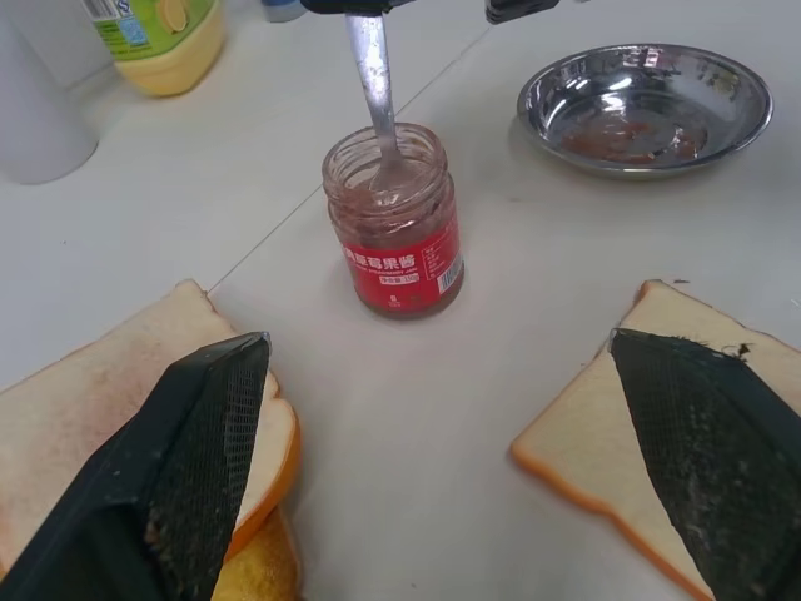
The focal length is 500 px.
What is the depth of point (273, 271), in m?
0.30
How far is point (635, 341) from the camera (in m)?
0.09
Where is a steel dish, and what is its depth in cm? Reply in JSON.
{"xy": [740, 132], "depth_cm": 27.4}
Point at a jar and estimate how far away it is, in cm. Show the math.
Pixel: (394, 226)
Edges: (337, 234), (455, 209)
Apparent size = √((455 − 337)² + (234 − 209)²) = 121 px
True size ≈ 5.3 cm
Depth = focal length × true size ÷ apparent size = 500 × 5.3 ÷ 121 = 21.9 cm
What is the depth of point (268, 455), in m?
0.17
